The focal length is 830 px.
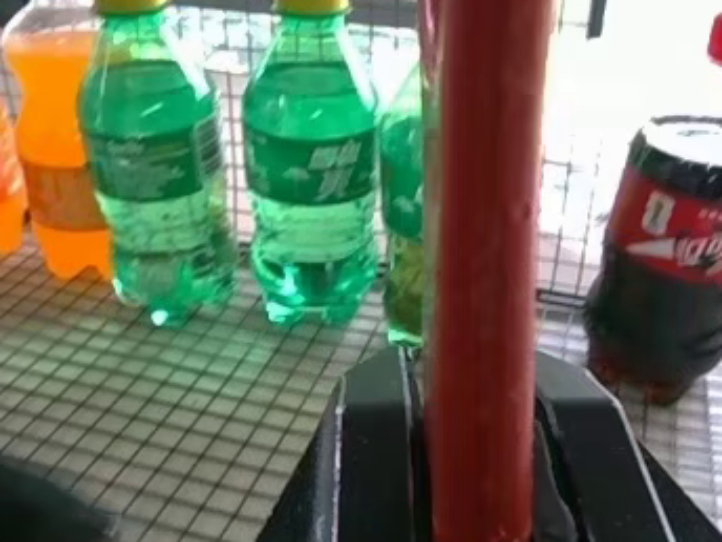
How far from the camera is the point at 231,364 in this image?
1.231 feet

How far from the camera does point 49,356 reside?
379 millimetres

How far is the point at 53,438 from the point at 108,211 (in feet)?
0.357

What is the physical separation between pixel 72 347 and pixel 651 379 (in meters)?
0.258

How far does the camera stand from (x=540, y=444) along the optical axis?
0.071 meters

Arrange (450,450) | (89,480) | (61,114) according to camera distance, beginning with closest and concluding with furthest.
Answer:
(450,450), (89,480), (61,114)

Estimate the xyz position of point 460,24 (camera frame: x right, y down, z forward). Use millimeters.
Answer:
(7, -17, 56)

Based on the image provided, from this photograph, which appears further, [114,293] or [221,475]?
[114,293]

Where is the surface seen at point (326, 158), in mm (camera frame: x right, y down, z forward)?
(-14, -48, 355)

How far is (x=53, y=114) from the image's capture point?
399 millimetres

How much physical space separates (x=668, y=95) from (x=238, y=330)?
21.6cm

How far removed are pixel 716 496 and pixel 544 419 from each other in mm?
267

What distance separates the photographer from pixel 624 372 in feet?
1.143

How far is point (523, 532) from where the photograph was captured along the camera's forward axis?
0.198 ft

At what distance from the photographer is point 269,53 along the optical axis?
0.356 m

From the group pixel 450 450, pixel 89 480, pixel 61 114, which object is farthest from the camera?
pixel 61 114

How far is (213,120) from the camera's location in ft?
1.227

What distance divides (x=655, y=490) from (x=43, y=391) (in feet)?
1.085

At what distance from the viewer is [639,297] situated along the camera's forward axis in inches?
12.84

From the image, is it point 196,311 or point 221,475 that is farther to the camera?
point 196,311

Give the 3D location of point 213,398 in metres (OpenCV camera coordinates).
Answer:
(-0.063, 0.054, 0.354)

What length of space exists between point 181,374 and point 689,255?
21.6cm

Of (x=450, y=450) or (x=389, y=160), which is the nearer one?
(x=450, y=450)
